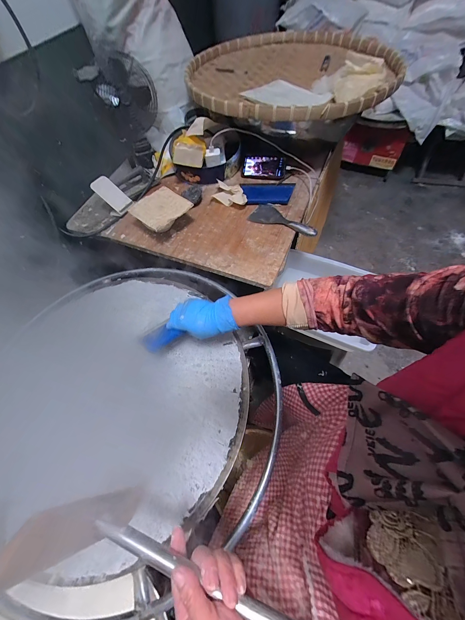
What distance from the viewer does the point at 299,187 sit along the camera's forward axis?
2.830 feet

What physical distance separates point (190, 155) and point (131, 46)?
18.37 inches

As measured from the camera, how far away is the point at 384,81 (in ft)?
2.171

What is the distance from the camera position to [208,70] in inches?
39.46

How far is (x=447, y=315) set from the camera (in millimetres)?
235

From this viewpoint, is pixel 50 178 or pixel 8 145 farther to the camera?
pixel 50 178

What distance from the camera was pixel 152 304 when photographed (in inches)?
24.31

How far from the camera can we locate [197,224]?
0.782 metres

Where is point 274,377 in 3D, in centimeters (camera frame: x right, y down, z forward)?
(9.7, 15.3, 54.5)

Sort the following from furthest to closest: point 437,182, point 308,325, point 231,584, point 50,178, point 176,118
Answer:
point 437,182, point 176,118, point 50,178, point 308,325, point 231,584

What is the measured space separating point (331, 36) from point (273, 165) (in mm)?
712

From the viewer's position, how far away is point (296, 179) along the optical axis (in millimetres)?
866

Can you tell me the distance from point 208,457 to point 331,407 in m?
0.263

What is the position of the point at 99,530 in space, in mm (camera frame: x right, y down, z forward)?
(-154, 255, 277)

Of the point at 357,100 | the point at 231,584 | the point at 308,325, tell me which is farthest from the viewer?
the point at 357,100

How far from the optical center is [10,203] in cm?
71.7

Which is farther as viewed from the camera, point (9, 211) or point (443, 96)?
point (443, 96)

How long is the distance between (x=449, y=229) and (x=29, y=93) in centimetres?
193.1

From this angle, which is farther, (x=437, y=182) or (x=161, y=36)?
(x=437, y=182)

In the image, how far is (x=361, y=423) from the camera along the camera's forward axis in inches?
9.01

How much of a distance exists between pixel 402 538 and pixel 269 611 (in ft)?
0.505

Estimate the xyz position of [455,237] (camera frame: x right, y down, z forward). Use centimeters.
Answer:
(124.3, -40.3, 133.5)

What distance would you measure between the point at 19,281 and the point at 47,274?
0.087 metres
